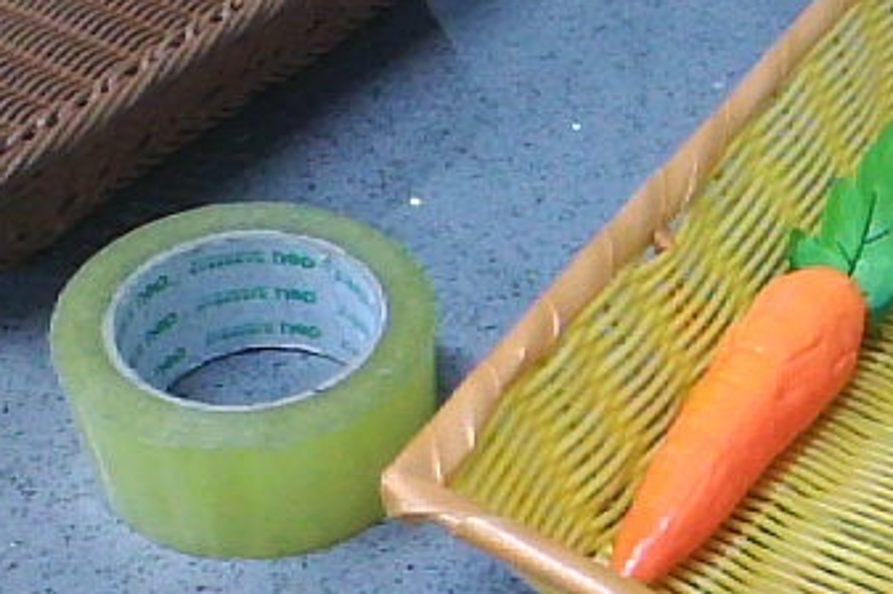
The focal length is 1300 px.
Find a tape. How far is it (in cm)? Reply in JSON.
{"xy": [253, 478], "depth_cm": 36.2}
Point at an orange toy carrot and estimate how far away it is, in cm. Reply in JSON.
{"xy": [783, 364], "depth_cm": 39.0}
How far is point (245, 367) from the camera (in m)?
0.444
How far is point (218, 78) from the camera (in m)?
0.483
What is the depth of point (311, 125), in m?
0.538
